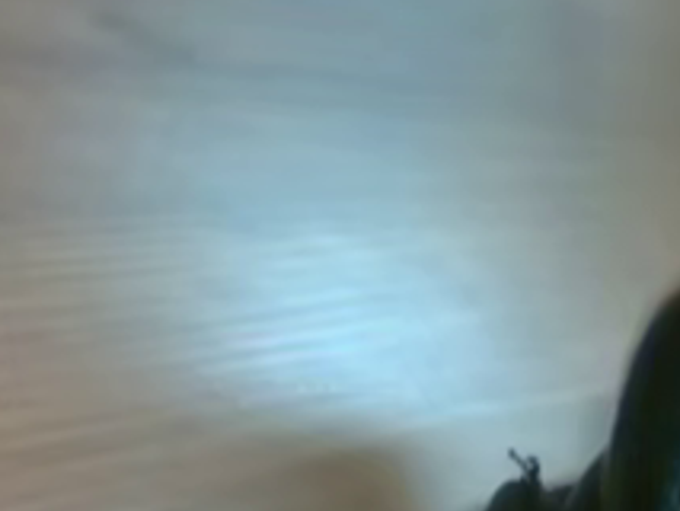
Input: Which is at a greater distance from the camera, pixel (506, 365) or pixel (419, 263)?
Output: pixel (506, 365)
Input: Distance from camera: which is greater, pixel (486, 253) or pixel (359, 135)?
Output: pixel (486, 253)
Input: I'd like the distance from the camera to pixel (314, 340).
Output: 39.7 cm
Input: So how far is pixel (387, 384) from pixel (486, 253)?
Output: 6.7 cm
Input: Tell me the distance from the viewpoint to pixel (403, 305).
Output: 41.3 cm
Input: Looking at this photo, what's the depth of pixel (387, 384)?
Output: 43.5 cm
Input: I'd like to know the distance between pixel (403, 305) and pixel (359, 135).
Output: 8.6 cm
